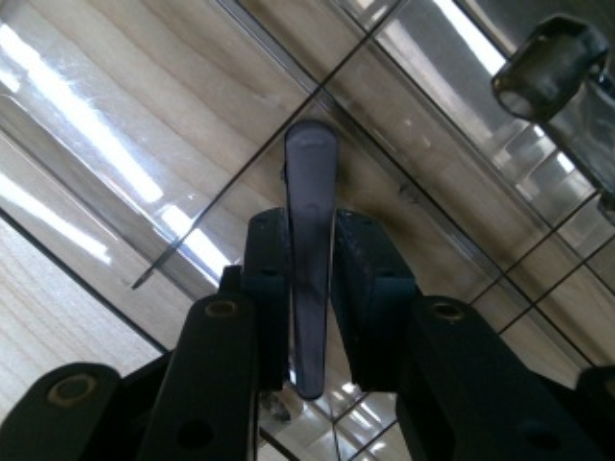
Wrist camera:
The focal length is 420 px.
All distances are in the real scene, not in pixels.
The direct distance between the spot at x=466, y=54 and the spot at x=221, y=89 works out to 6.4 cm.
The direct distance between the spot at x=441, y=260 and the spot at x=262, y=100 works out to 6.6 cm.
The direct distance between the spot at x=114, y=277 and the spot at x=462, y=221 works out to 9.9 cm.
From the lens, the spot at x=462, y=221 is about 11.9 cm away.
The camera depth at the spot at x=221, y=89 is 10.8 cm.
